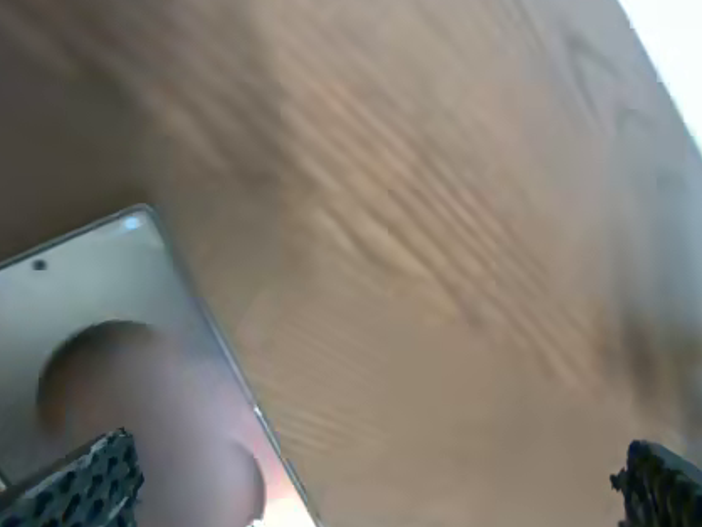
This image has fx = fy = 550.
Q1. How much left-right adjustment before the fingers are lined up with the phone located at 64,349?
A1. Left 10.1cm

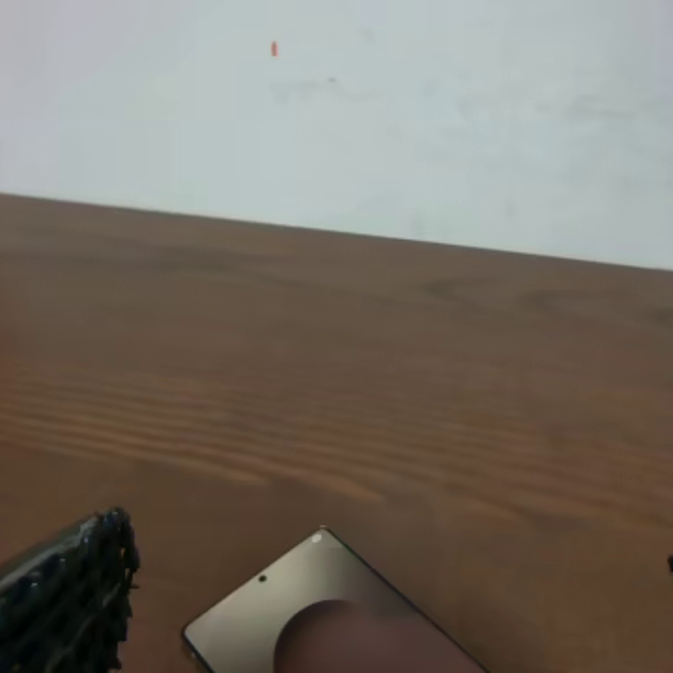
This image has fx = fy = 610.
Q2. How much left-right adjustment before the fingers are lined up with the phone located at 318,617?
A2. Left 4.2cm

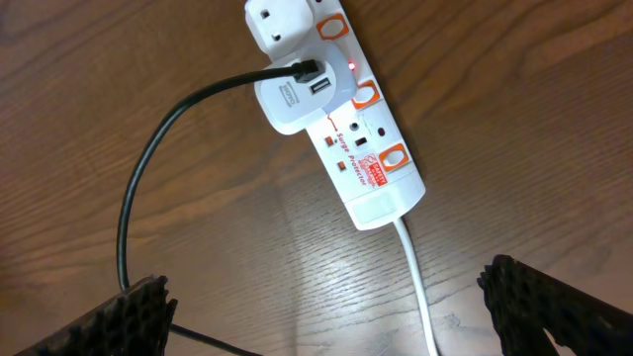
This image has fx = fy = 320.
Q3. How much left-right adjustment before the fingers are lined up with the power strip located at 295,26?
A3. Left 1.5cm

